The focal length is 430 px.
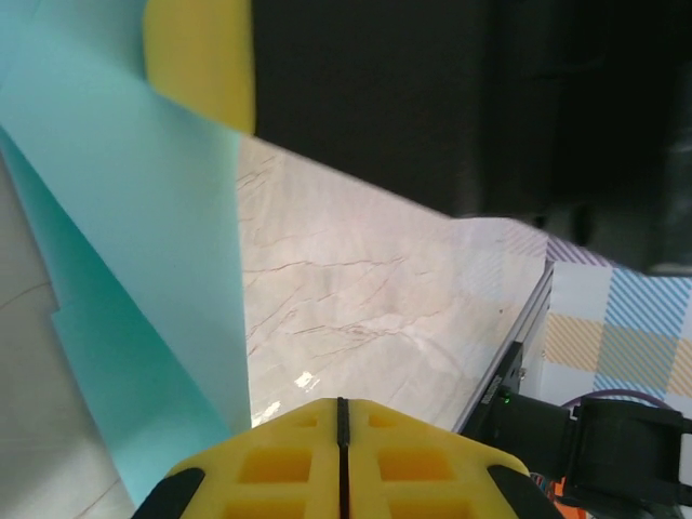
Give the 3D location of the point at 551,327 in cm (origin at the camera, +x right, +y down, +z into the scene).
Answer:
(33.2, 10.4, 66.1)

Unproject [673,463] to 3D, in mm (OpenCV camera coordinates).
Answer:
(226, 137, 286)

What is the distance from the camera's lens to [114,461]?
95 mm

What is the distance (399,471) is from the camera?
0.07m

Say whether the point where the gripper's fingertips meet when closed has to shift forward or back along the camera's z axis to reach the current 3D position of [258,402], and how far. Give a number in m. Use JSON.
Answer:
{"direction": "forward", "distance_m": 0.040}

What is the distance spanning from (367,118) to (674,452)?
0.36m

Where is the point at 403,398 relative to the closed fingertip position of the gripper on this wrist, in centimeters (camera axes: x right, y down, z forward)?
(3.4, 3.9, 13.6)

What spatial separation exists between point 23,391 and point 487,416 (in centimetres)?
35.5

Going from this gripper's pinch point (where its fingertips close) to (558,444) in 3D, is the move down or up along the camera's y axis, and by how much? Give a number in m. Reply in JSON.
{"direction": "down", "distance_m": 0.113}

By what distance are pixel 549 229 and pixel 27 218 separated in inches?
3.61

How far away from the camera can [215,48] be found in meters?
0.06

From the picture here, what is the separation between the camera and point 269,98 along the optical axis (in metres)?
0.06

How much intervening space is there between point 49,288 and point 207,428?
5.8 cm

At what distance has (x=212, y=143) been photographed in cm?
10.4

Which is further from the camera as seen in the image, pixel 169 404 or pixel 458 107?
pixel 169 404

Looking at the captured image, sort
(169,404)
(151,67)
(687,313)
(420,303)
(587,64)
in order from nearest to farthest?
(587,64), (151,67), (169,404), (420,303), (687,313)

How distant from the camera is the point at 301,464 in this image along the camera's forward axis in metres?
0.07

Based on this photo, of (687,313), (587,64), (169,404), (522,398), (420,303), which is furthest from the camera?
(687,313)

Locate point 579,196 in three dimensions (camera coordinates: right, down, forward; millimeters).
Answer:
(35, -10, 63)

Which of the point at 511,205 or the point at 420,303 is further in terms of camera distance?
the point at 420,303

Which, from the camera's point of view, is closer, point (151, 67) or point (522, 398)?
point (151, 67)

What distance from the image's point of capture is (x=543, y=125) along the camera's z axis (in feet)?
0.20

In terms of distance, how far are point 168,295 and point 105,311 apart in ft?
0.05

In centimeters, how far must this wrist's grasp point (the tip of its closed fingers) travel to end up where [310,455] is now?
2.6

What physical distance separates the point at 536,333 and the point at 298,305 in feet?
1.67

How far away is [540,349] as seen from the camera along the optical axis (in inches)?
23.74

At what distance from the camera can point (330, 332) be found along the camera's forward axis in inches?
6.28
